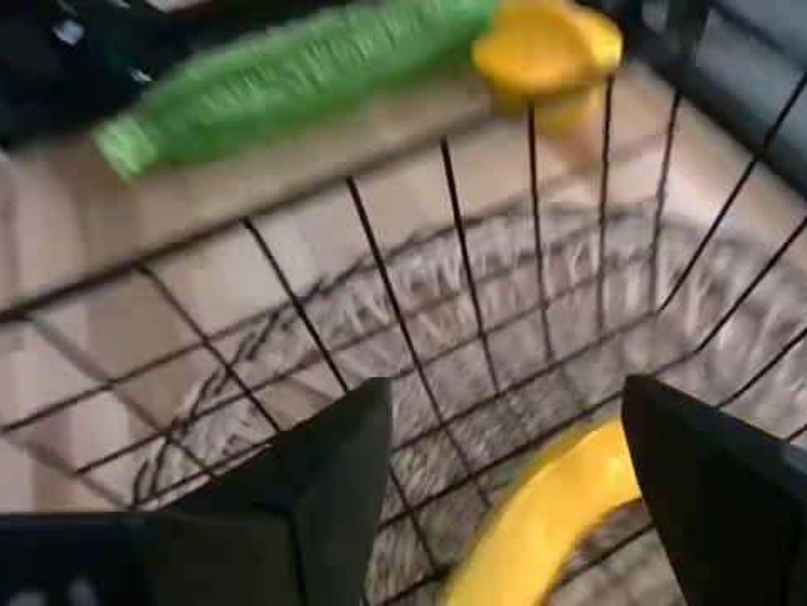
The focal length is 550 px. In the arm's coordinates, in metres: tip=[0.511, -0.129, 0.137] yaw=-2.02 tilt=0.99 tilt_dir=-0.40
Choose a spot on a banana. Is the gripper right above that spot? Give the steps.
Banana: pixel (547, 504)
Where the gripper would land: (515, 506)
Offset right in the picture ≈ 0.010 m
Offset up in the picture ≈ 0.000 m
Picture right, in the arm's axes = (cos(yaw), sin(yaw)) = (cos(-2.02), sin(-2.02)) = (-0.434, -0.901)
Picture up, in the arm's axes = (-sin(yaw), cos(yaw)) = (0.901, -0.434)
Move = offset right × picture right + offset up × picture up = 0.010 × (-0.434, -0.901) + 0.000 × (0.901, -0.434) = (-0.004, -0.009) m
New position = tip + move = (0.511, -0.129) + (-0.004, -0.009) = (0.507, -0.138) m
Length of the move = √((-0.004)² + (-0.009)²) = 0.010 m
Lined up (within 0.02 m)? 0.010 < 0.02, so yes
